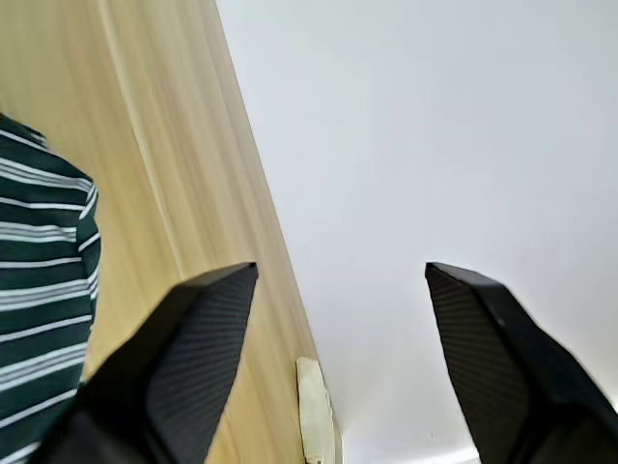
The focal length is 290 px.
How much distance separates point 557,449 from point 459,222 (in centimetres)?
61.5

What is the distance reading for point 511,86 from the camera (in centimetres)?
56.1

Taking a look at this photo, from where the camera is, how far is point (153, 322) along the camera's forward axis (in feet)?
0.206

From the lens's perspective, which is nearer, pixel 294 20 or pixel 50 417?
pixel 50 417

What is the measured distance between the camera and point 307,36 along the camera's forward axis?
57.2 centimetres

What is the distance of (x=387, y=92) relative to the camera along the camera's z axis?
57.7cm

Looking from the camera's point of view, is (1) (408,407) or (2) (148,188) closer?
(2) (148,188)

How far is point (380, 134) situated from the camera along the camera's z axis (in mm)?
591

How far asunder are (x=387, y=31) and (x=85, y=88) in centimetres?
55.2

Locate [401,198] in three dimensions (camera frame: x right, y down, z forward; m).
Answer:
(0.179, -0.104, 0.606)

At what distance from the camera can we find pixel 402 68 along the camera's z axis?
1.868 feet

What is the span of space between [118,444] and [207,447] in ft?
0.092

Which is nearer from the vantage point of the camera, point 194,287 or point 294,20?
point 194,287

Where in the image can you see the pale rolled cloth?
[315, 407]

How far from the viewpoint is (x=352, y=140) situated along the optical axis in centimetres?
59.8

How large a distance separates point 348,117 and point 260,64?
0.206 m

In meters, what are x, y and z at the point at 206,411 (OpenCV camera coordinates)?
(-0.026, 0.039, 0.070)

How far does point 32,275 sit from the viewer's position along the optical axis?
0.137 m
